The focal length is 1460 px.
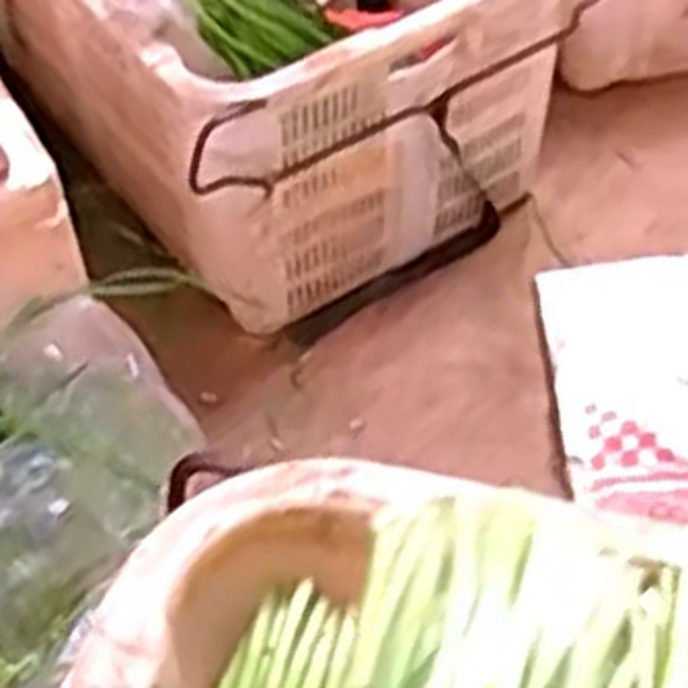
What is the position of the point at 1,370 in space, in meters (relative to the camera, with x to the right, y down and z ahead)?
(-0.300, 0.023, 1.270)

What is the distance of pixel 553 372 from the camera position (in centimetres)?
156.7

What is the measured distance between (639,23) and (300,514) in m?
1.399

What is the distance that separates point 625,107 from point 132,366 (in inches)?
34.29

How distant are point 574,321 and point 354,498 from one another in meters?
1.074

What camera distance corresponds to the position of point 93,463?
1.213 meters

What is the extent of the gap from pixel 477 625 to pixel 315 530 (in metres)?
0.121

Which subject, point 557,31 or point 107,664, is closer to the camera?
point 107,664

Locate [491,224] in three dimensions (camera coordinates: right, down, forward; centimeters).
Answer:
(17.7, -14.3, 175.0)

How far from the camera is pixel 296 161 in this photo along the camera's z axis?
142.8 centimetres

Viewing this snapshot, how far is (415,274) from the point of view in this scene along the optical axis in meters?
1.712

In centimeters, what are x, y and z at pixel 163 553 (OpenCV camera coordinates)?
(-7.1, 8.2, 57.5)

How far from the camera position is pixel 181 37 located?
4.591 feet

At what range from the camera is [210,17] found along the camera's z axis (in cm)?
145.5

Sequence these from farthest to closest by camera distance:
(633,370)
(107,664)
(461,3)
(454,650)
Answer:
(633,370), (461,3), (107,664), (454,650)

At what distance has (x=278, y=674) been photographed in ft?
1.931

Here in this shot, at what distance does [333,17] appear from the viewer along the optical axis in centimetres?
166.0

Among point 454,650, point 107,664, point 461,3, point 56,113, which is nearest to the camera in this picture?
point 454,650

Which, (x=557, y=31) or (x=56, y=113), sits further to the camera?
(x=56, y=113)

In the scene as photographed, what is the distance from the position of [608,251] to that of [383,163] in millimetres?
360

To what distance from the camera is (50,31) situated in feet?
5.407

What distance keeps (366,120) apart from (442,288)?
0.307 metres

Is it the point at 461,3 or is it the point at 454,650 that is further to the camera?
the point at 461,3
